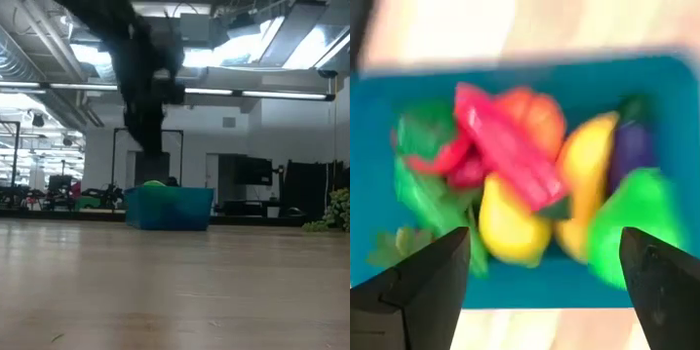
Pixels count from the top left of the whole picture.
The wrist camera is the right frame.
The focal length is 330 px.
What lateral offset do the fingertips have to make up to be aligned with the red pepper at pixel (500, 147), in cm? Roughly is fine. 2 centimetres to the left
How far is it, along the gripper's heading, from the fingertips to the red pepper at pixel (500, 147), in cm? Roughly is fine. 7 centimetres
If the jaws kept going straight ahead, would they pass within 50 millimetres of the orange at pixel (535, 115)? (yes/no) Yes
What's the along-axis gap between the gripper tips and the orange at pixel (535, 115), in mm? 83 millimetres
